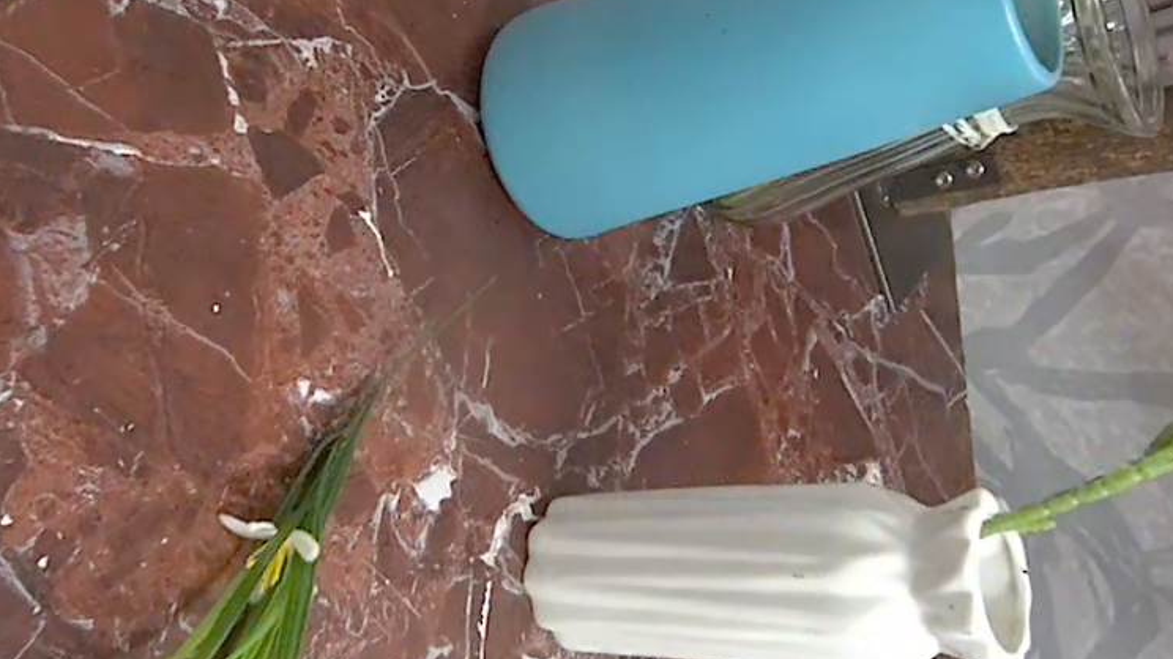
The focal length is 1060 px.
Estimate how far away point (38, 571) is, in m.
0.297
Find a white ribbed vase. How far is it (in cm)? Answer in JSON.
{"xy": [842, 576], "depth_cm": 34.4}
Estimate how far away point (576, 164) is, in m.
0.436
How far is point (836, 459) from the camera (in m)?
0.653
